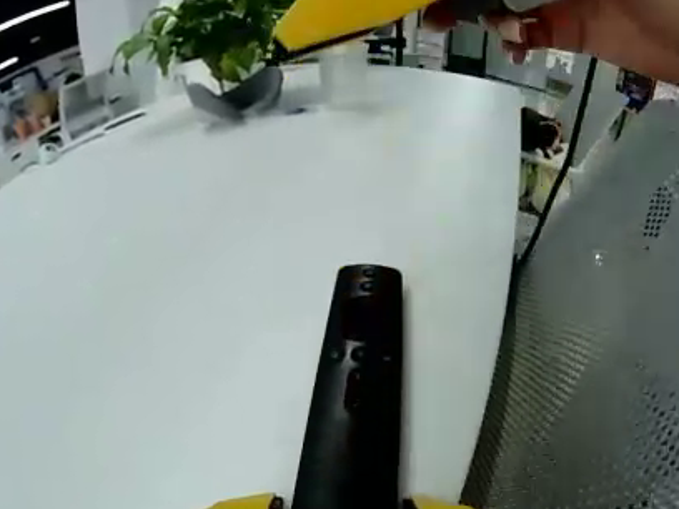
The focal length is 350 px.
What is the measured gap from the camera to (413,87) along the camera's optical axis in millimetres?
843

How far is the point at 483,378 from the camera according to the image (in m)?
0.154

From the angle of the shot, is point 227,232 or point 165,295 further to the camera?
point 227,232

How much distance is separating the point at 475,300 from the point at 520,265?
6.0 cm

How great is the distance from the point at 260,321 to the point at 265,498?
110 millimetres

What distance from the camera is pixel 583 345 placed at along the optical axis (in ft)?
0.439

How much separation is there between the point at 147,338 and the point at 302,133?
368 mm

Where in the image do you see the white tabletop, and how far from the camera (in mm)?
[97,343], 179 mm

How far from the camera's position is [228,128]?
53.4 centimetres

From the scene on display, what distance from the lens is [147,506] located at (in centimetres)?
10.3

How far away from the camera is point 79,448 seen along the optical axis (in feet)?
0.398

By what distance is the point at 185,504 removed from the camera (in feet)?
0.348

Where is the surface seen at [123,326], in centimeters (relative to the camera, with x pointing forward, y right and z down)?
(19.0, -13.7, 4.0)

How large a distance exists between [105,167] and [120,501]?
1.734ft

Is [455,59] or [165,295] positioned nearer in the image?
[165,295]

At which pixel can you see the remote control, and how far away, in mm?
(351, 393), 124 mm

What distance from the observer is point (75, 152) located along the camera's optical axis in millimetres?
638

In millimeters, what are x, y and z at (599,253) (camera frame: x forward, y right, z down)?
(152, 139, -8)

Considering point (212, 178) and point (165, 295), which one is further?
point (212, 178)
